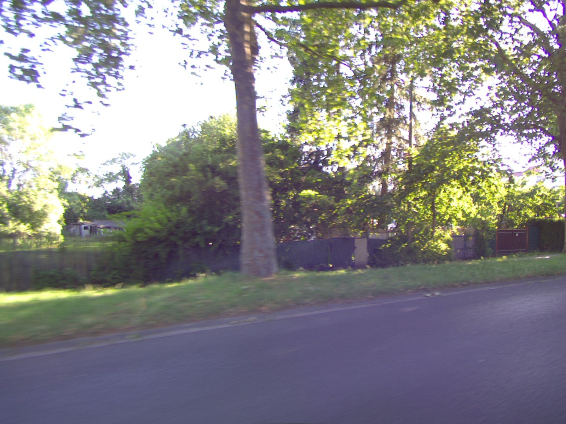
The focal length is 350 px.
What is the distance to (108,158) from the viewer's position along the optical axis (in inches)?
2039

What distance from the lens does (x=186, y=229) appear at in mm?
12579

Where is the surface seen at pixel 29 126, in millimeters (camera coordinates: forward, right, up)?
(33524, -23538, 7657)

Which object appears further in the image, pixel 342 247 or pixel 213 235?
pixel 342 247

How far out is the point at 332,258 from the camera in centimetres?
1635

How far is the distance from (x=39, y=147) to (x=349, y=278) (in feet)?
132

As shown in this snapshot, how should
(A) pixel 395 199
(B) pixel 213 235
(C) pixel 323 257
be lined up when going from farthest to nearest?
(A) pixel 395 199
(C) pixel 323 257
(B) pixel 213 235

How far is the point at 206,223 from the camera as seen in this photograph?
13.4m

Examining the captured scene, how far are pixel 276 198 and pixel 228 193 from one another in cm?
203

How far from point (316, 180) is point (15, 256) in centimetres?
1262

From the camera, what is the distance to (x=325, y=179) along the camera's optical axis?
17424 millimetres

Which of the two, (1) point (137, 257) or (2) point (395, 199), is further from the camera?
(2) point (395, 199)

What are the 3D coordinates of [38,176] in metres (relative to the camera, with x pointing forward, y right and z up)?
(35.66, -24.25, 3.39)

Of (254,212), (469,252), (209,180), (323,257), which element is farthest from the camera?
(469,252)

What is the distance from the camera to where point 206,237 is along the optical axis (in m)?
12.9

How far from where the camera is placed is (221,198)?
44.2 ft

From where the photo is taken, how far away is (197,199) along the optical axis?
40.8 ft

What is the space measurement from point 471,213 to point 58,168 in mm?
39678

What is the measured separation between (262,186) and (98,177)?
50107mm

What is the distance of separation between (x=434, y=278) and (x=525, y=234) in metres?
22.8

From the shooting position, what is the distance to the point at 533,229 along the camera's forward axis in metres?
25.2

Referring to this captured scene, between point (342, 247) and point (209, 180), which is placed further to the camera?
point (342, 247)

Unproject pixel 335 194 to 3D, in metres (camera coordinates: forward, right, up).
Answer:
(16.93, 2.57, 0.81)
